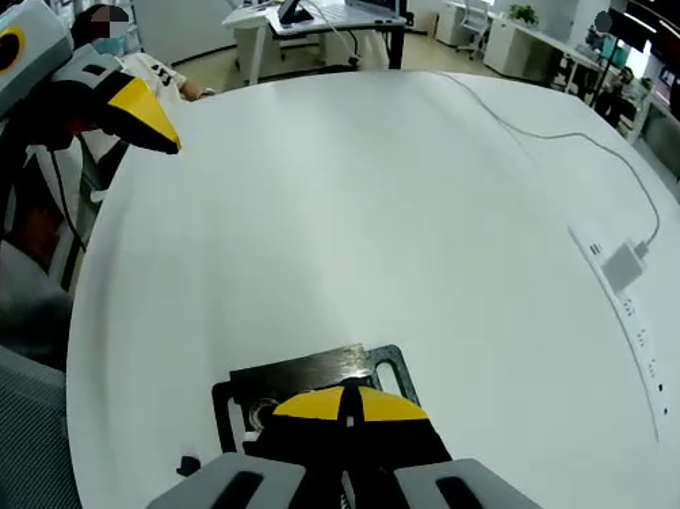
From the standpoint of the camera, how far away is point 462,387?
17.8 cm

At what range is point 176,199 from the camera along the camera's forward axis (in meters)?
0.284

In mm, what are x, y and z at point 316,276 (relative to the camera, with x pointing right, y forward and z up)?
(-19, 231, -18)

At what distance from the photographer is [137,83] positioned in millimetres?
89

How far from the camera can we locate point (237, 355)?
0.631ft

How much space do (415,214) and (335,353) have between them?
167 mm

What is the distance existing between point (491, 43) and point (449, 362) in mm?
3705

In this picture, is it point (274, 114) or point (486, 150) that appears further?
point (274, 114)

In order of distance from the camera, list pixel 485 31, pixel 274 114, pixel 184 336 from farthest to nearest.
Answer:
1. pixel 485 31
2. pixel 274 114
3. pixel 184 336

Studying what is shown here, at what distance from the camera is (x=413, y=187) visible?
0.955ft

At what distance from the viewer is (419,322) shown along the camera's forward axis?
0.682ft

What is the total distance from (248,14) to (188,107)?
1.614 m

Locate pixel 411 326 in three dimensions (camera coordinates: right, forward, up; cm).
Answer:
(5.3, 20.6, -5.5)

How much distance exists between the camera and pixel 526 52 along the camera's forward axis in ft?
6.966

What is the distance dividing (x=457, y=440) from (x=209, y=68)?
11.876 ft

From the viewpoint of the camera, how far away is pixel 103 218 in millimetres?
273

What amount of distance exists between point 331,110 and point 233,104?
173 mm

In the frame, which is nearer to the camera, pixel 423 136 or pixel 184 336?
pixel 184 336

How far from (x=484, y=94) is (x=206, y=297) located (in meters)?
0.588

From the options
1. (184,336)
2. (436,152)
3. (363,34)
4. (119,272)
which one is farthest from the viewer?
(363,34)

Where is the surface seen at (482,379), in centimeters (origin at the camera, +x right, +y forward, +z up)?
(10.6, 18.0, -9.4)

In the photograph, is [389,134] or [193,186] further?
[389,134]

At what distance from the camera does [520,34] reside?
1.941m
